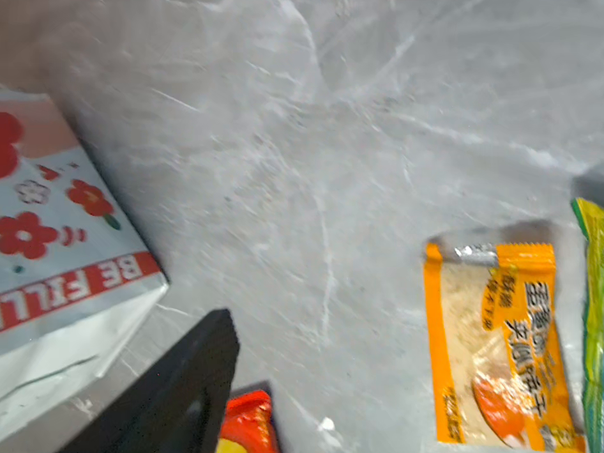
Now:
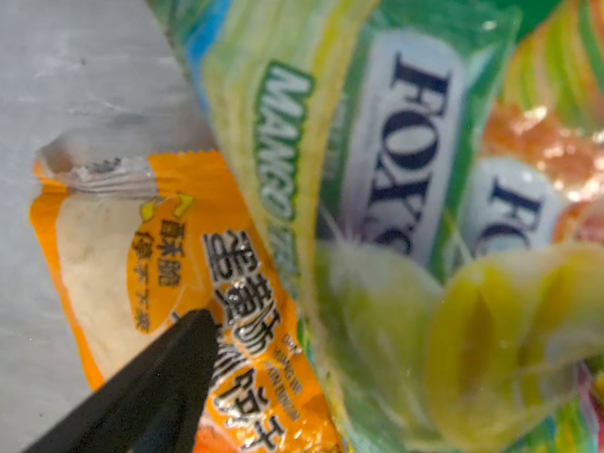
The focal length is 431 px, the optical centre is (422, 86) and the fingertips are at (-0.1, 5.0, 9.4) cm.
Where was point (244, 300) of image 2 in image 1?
[540, 319]
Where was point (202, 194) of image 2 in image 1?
[520, 267]
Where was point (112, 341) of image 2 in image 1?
[466, 336]
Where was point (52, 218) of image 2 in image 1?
[437, 271]
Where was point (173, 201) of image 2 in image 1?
[506, 267]
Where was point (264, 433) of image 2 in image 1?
[538, 404]
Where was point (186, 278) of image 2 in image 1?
[513, 304]
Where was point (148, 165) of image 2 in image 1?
[493, 249]
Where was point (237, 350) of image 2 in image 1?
[529, 349]
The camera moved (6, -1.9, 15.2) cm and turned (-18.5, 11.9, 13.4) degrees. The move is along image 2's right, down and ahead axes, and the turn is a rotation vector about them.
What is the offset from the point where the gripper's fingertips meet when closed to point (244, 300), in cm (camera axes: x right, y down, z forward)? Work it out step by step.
Same point in image 1: (540, 319)
Lens distortion: small
Without the rotation = (540, 319) rotated by (18.5, -11.9, -13.4) degrees = (469, 138)
Shift in x = 469 - 244 = 225 px
Pixels from centre = 469 - 422 = 47 px
Depth = (focal length * move right - pixels from centre * move ahead) / shift = (431 * 6 - 47 * 15.2) / 225 = (2586 - 714.4) / 225 = 1871.6 / 225 = 8.3 cm
Right of the camera ~ -3.5 cm
Down from the camera ~ 3.9 cm
From the fingertips = (right, down, depth) - fingertips = (-3.5, 3.9, 8.3) - (-0.1, 5.0, 9.4) = (-3.4, -1.1, -1.1) cm
Between the fingers? maybe
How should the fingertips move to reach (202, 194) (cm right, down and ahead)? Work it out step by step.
Same point in image 1: (520, 267)
Lens distortion: small
Without the rotation = (520, 267) rotated by (18.5, -11.9, -13.4) degrees = (445, 102)
Shift in x = 445 - 202 = 243 px
Pixels from centre = 445 - 422 = 23 px
Depth = (focal length * move right - pixels from centre * move ahead) / shift = (431 * 6 - 23 * 15.2) / 243 = (2586 - 349.6) / 243 = 2236.4 / 243 = 9.2 cm
Right of the camera = (x - centre x) * depth / focal length = (202 - 422) * 9.2 / 431 = -4.7 cm
Down from the camera = (y - centre y) * depth / focal length = (194 - 86) * 9.2 / 431 = 2.3 cm
From the fingertips = (right, down, depth) - fingertips = (-4.7, 2.3, 9.2) - (-0.1, 5.0, 9.4) = (-4.6, -2.7, -0.2) cm
Between the fingers? no
